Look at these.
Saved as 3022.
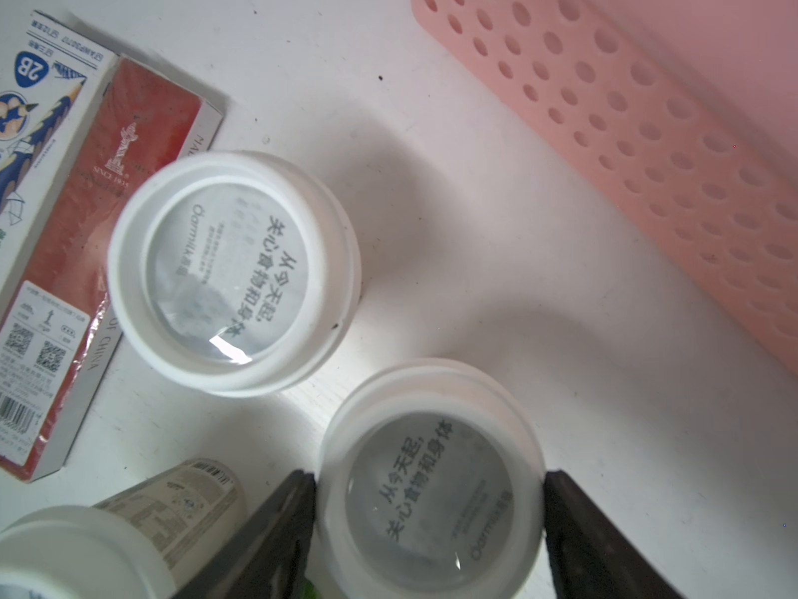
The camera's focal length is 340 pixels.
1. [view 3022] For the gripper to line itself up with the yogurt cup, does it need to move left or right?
Left
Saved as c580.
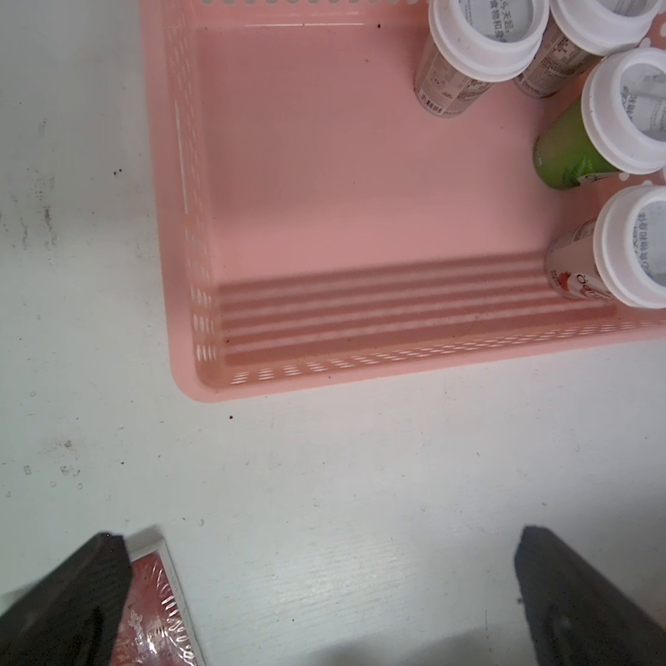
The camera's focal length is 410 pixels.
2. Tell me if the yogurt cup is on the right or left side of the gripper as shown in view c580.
Right
